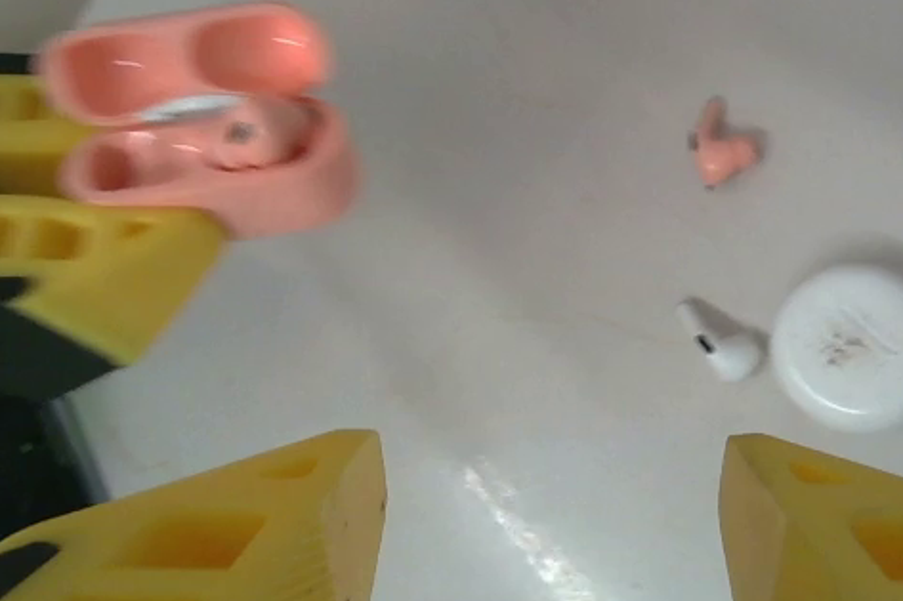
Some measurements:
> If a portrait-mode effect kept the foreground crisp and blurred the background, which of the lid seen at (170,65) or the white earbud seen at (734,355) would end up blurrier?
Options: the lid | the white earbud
the white earbud
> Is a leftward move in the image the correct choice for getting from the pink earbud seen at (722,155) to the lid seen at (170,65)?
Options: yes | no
yes
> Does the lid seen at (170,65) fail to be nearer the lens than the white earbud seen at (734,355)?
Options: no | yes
no
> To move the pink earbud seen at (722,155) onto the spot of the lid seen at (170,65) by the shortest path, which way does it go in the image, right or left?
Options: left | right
left
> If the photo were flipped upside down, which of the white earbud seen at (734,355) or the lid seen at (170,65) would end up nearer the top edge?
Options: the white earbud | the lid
the white earbud
